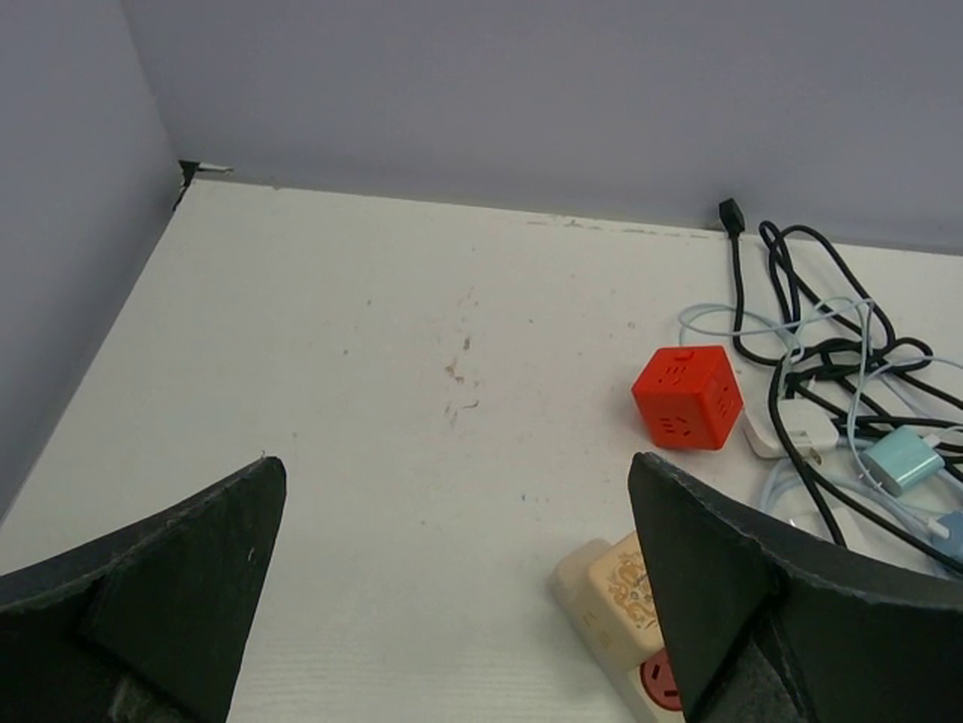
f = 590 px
Question: Width of the red cube socket greater than 120 millimeters? True or false?
Answer: false

Question: depth of the red cube socket
Give it in mm. Leave out the unit.
Answer: 426

